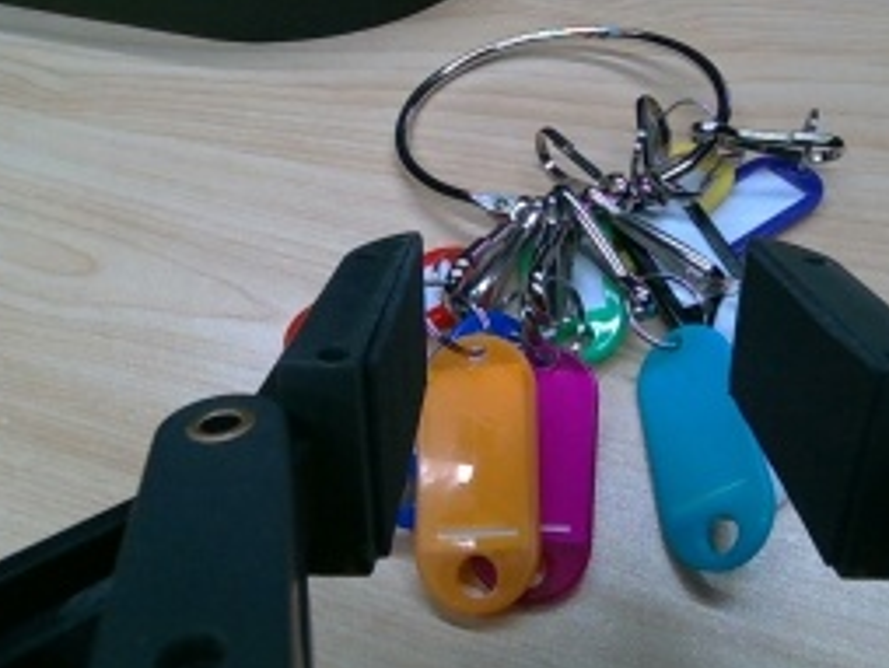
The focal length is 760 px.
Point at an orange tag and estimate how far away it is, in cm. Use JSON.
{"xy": [477, 543], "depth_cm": 12.7}
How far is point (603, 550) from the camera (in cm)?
13.5
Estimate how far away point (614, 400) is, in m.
0.15
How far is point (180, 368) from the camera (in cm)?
16.2
